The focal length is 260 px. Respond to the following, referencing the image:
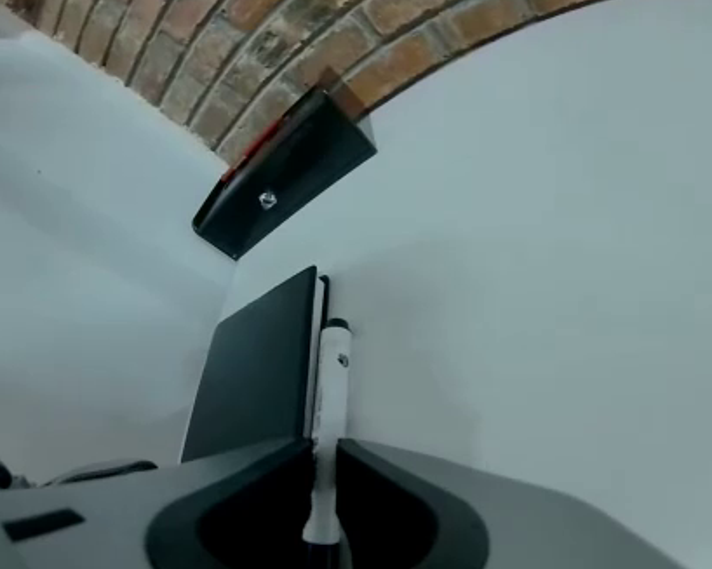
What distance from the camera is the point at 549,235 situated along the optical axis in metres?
0.106

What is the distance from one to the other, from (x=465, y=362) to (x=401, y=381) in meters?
0.031

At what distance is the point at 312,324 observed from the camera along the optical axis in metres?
0.151

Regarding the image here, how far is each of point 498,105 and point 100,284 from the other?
1.628 ft

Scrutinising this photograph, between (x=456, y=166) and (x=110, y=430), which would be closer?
(x=456, y=166)

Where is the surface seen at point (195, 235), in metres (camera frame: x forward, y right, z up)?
(0.332, -0.223, 0.073)

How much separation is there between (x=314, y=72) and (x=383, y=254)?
0.292 meters

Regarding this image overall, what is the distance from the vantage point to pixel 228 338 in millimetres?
207

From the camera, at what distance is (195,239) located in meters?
0.331

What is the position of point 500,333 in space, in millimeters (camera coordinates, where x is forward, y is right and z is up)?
(100, 59, -19)

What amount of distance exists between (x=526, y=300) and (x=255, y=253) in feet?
0.975

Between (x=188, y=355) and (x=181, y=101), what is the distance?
39.3 centimetres

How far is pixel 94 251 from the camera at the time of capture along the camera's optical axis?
26.1 centimetres

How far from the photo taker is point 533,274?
10.3 centimetres

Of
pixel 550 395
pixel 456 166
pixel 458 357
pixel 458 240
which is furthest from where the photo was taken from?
pixel 456 166

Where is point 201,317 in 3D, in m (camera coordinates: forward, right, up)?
(0.361, -0.237, -0.047)

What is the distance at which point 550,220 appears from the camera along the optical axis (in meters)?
0.109

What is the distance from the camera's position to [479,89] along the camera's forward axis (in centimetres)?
20.0

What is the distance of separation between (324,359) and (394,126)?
0.248 m

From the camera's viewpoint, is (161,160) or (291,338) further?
(161,160)

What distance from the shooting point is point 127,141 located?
0.273 metres

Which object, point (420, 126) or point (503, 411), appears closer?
point (503, 411)

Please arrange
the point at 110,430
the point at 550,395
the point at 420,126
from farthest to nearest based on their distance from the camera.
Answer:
the point at 110,430
the point at 420,126
the point at 550,395
